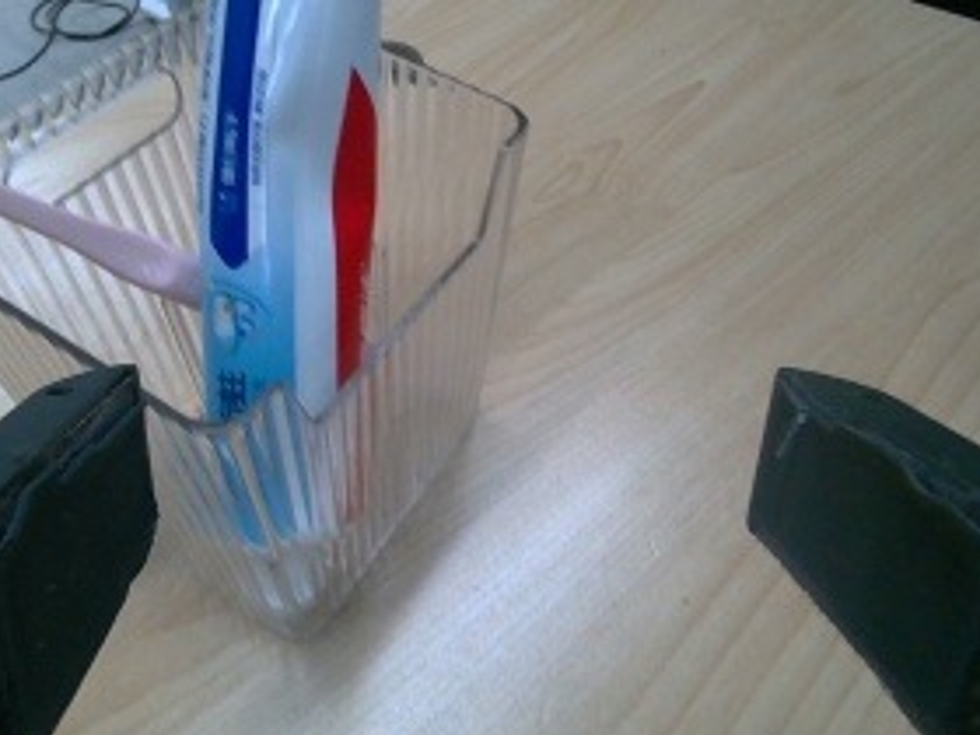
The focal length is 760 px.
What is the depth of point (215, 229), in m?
0.168
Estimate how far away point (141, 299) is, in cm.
21.5
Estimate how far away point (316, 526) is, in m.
0.170
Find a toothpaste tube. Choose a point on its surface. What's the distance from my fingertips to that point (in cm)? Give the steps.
Where the fingertips would meet: at (439, 387), depth ~ 10.8 cm
Toothpaste tube: at (295, 47), depth ~ 16.0 cm
Ahead = object depth - fingertip depth = 16.0 - 10.8 = 5.2 cm
Right of the fingertips ~ -2.8 cm
Down from the fingertips ~ -7.4 cm
Distance = sqrt(ahead**2 + right**2 + down**2) = sqrt(5.2**2 + (-2.8)**2 + (-7.4)**2) = 9.5 cm
